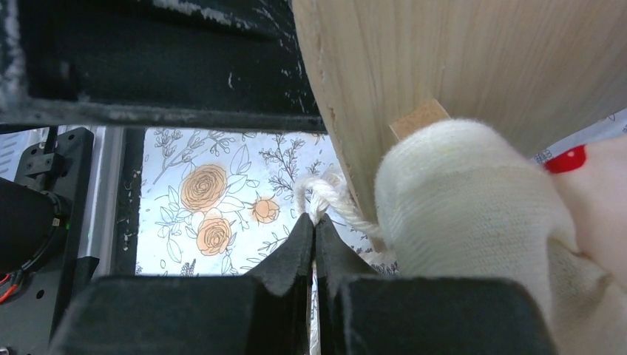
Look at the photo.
- Which lies at a shorter distance from the camera: the spot at pixel column 171, row 26 or the spot at pixel column 49, row 190?
= spot at pixel column 171, row 26
- Can you tell how far the spot at pixel column 148, row 222 is from the camera? I need it in centimetres. Round it. Number only.
= 24
- Find the distance between the spot at pixel column 171, row 26 and the spot at pixel column 411, row 32. I need it in centimetres. Round it. Number only.
= 5
- Give me the range from the camera to the spot at pixel column 398, row 82. I need it in centimetres. Round it. Number only.
= 8
- Estimate how far from the lens the spot at pixel column 411, row 32 is. I need it in centimetres. Round it. Number only.
= 7
- I'd like the distance from the camera to the spot at pixel column 154, row 43. I need it in centimetres. Round it. Number only.
= 6
- What's the z-distance of the spot at pixel column 569, row 26 from the camera? I need it in centimetres. Round it. Number only.
= 8
